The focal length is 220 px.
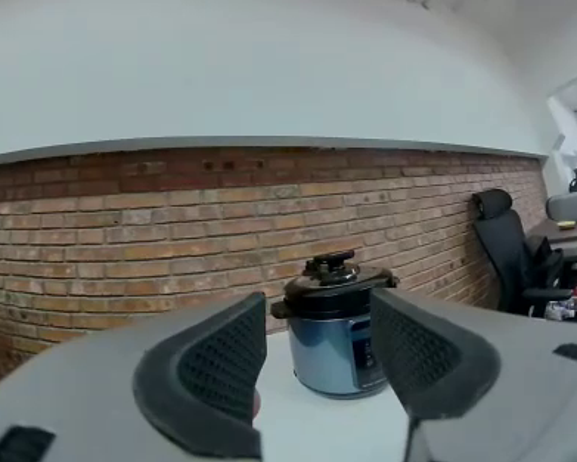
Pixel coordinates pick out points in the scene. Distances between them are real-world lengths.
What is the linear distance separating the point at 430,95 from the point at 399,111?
1.102 ft

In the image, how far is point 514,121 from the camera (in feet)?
3.977

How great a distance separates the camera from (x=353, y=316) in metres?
0.367

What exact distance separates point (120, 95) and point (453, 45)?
2.243m

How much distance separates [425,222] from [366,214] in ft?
1.166

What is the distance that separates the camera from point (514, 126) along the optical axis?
1199 mm

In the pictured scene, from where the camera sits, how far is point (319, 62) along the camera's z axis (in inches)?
30.25

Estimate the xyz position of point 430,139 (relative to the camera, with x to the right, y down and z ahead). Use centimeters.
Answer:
(68.3, -42.2, 88.0)

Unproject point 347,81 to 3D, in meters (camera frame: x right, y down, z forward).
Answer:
(0.244, -0.634, 0.793)

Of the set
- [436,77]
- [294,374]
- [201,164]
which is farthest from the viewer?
[436,77]

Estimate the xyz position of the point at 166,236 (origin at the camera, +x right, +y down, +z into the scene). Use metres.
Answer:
(-0.414, 0.032, 0.735)

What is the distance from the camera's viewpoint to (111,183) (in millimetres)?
700

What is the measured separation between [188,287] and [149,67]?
0.776m

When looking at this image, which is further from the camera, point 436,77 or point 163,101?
point 436,77

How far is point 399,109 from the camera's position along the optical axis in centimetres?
84.7

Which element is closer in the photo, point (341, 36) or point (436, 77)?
point (341, 36)

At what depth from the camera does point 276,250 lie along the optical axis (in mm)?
813

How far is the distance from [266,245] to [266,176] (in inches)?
10.10

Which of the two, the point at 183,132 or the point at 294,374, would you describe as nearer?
the point at 294,374

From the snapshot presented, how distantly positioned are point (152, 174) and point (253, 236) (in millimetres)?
423

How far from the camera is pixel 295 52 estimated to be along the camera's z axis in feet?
2.448

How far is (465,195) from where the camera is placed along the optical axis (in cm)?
108.9

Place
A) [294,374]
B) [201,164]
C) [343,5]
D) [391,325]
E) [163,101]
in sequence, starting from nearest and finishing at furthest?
1. [391,325]
2. [294,374]
3. [163,101]
4. [201,164]
5. [343,5]
